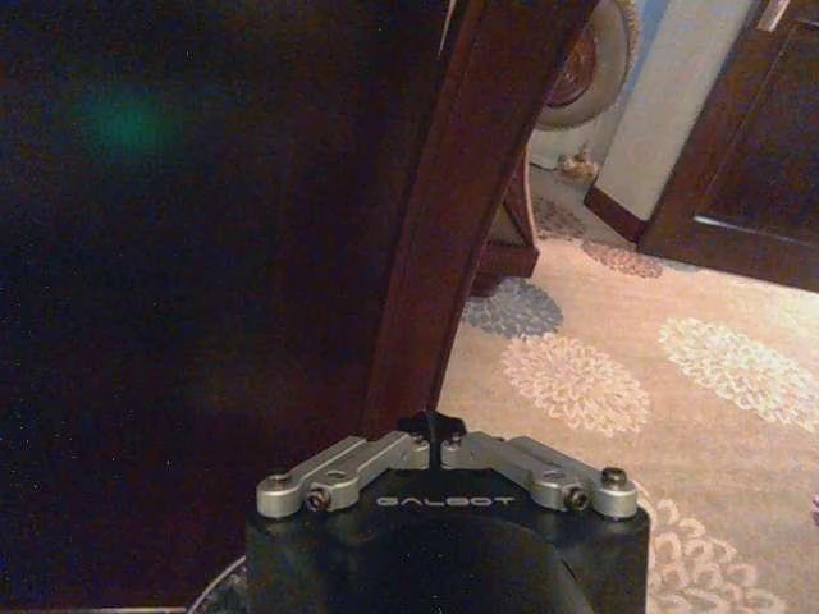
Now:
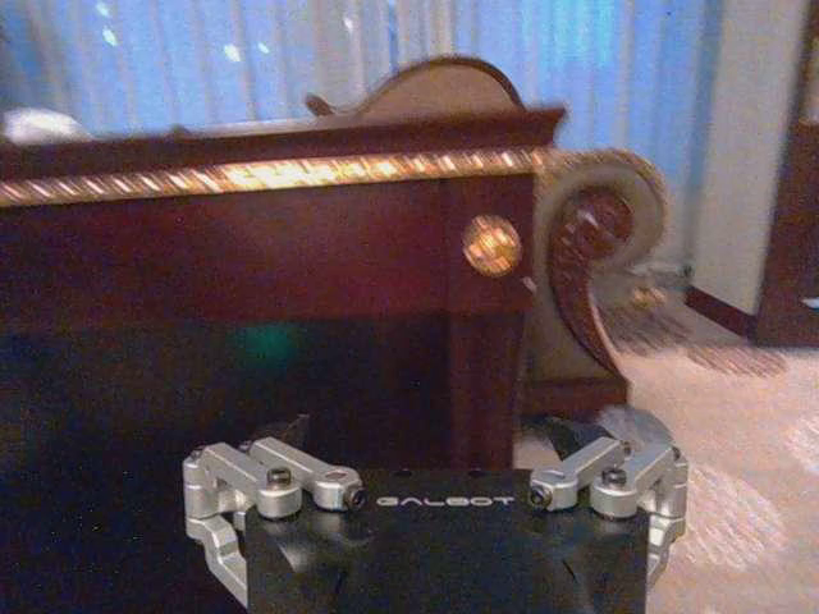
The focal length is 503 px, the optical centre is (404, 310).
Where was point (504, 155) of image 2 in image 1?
out of view
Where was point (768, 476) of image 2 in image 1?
[640, 361]
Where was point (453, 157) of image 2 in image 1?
out of view
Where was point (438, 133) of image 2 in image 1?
out of view
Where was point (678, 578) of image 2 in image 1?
[555, 437]
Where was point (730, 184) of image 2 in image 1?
[663, 87]
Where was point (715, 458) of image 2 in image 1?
[598, 340]
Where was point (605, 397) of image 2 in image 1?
[513, 267]
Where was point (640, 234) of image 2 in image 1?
[597, 90]
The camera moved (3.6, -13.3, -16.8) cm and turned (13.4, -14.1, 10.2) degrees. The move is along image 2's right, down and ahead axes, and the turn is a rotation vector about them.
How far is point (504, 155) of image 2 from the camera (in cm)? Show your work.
In image 1: out of view, so can't triangulate
Depth ≈ 36.9 cm
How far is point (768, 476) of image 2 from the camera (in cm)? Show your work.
In image 1: (640, 361)
Lens distortion: small
With the camera's turn undone = (640, 361) rotated by (-13.4, 14.1, -10.2) degrees = (850, 439)
Disparity in x = 850 - 768 = 82 px
Pixels from centre = 850 - 404 = 446 px
Depth = (focal length * move right - pixels from centre * move ahead) / disparity = (503 * 3.6 - 446 * (-16.8)) / 82 = (1810.8 - (-7492.8)) / 82 = 9303.6 / 82 = 113.5 cm
